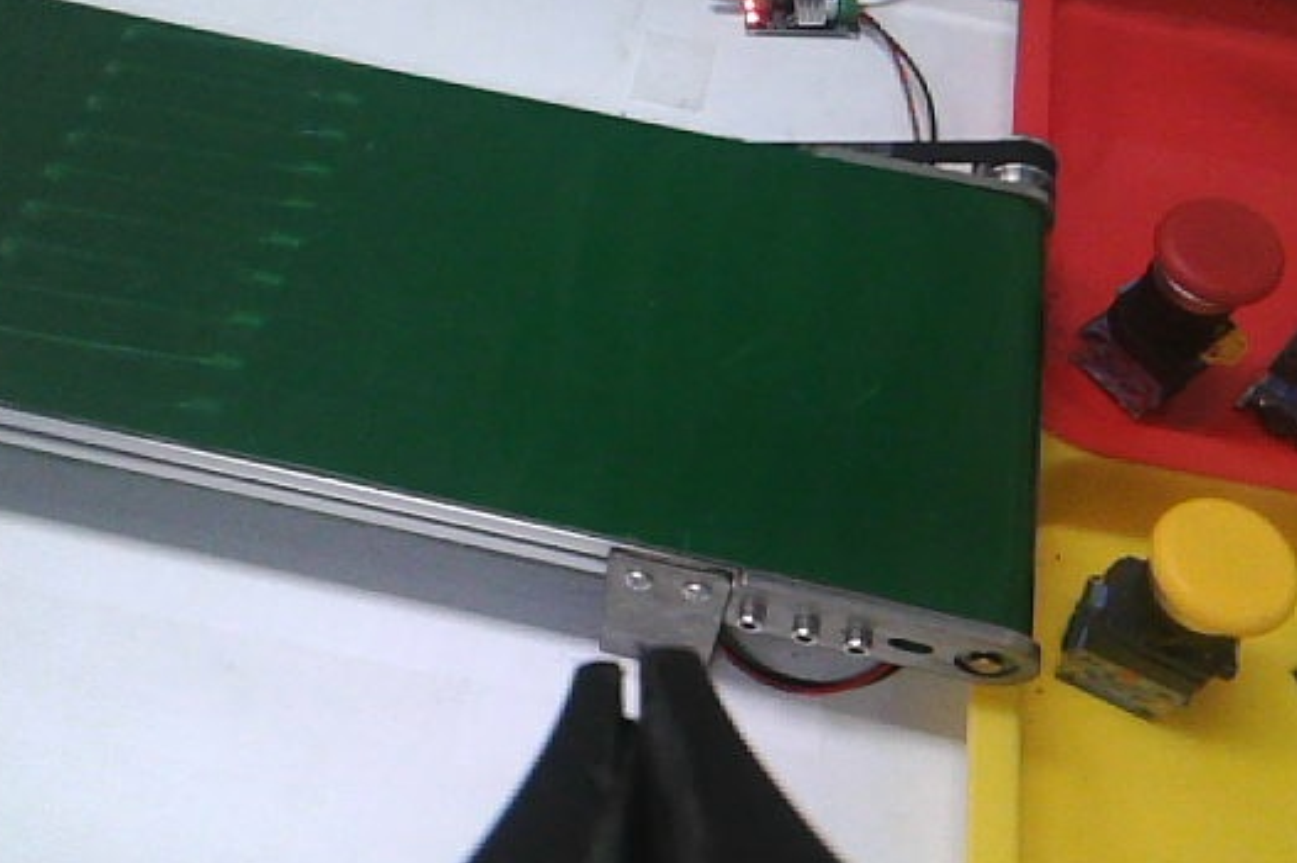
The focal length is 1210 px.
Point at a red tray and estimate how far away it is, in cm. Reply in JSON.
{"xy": [1194, 65], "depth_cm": 51.2}
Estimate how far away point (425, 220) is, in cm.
36.4
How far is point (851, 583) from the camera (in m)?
0.312
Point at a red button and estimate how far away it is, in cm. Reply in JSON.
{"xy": [1216, 250], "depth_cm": 36.2}
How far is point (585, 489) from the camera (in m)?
0.321
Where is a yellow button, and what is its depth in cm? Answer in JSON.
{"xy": [1221, 565], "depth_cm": 31.2}
